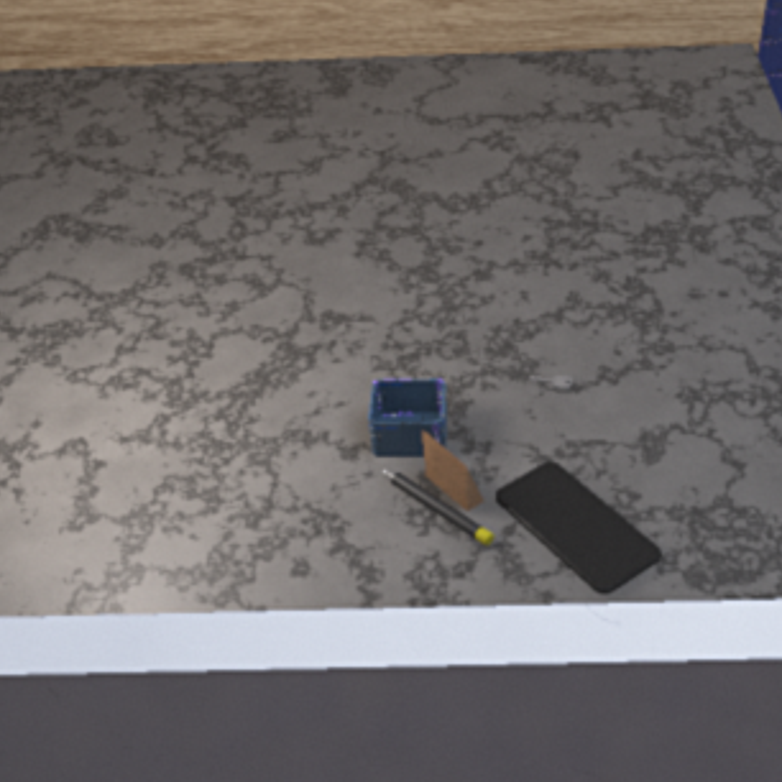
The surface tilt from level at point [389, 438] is 90°.
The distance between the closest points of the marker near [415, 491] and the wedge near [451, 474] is 1.0 cm.
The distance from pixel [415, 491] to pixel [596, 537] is 17.4 cm.
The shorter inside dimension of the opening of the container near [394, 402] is 5.9 cm.
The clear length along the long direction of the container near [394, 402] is 6.7 cm.
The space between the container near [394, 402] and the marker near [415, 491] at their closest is 2.3 cm.
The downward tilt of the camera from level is 41°.
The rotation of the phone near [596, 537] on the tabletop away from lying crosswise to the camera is 55°.
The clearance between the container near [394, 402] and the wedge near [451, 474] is 1.3 cm.
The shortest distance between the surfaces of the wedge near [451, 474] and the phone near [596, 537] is 1.0 cm.
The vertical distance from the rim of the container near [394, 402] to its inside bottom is 4.3 cm.
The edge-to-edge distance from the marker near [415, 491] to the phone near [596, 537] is 3.1 cm.
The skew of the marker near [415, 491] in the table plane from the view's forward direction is 41°.
